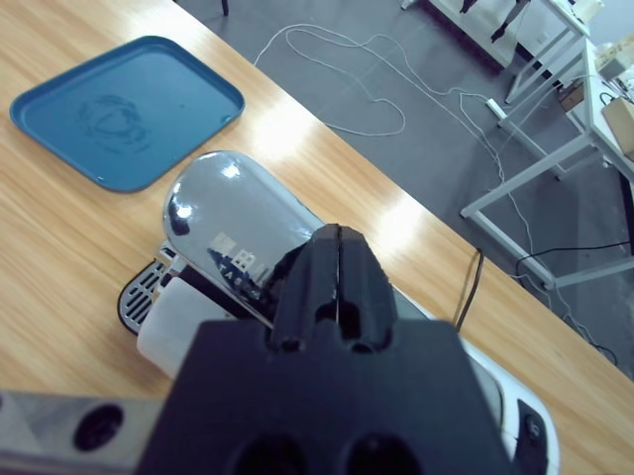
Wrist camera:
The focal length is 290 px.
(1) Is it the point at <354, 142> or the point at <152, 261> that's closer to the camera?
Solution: the point at <152, 261>
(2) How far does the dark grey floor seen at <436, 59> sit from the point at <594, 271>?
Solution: around 1.95 m
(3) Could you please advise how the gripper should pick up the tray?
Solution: Grip it by the raised rim.
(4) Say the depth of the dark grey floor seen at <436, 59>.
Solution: around 2.40 m
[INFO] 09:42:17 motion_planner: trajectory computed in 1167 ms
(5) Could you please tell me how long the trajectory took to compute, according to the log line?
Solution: The trajectory took 1167 ms to compute.
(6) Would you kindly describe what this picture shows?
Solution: A dark robotic gripper is above a light wooden table holding a shiny-topped machine and a blue tray, with cables and white-framed furniture on the grey floor beyond.
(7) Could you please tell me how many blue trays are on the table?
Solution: There is one blue tray on the table.
